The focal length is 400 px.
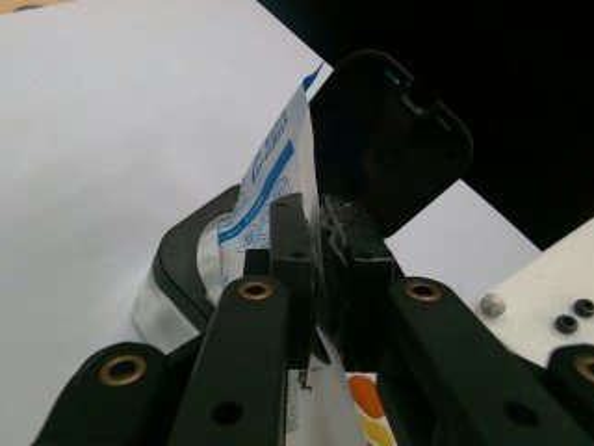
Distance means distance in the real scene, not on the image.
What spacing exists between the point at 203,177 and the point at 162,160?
1.25 inches

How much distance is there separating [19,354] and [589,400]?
0.223m

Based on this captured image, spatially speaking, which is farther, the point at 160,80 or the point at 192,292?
the point at 160,80

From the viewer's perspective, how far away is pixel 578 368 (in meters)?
0.063

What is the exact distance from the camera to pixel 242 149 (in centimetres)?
33.4

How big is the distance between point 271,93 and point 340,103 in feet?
0.714

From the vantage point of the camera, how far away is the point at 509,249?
1.437 ft

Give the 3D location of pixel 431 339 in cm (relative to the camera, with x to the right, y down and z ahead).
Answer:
(2.1, 1.8, 6.5)

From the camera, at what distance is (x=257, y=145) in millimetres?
343

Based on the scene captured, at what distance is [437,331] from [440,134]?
0.427ft

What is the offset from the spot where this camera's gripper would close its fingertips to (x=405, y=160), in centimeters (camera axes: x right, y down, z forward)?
(4.6, -3.0, 7.5)

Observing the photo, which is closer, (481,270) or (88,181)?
(88,181)

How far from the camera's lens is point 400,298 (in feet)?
0.249

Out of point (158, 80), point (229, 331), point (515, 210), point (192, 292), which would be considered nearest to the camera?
point (229, 331)

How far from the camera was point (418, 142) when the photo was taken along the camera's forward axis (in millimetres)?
182

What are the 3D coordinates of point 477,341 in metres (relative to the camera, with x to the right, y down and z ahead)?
(0.029, 0.019, 0.065)

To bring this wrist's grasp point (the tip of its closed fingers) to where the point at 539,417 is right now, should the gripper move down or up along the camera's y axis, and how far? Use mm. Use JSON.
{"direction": "down", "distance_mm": 22}

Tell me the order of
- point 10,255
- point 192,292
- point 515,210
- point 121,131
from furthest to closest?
point 515,210
point 121,131
point 10,255
point 192,292

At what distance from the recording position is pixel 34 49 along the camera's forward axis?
0.288 meters

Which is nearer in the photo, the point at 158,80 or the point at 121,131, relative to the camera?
the point at 121,131

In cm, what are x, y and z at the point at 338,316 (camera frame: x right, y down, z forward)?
(0.9, 2.0, 8.9)

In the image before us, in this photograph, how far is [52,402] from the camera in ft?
0.608

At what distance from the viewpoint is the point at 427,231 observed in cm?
38.8

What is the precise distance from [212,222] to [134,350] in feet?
0.405

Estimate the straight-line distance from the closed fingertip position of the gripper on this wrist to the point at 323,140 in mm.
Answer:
98

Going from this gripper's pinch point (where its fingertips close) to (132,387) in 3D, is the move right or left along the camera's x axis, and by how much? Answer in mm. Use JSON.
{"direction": "left", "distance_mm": 26}

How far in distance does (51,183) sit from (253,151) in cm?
15.5
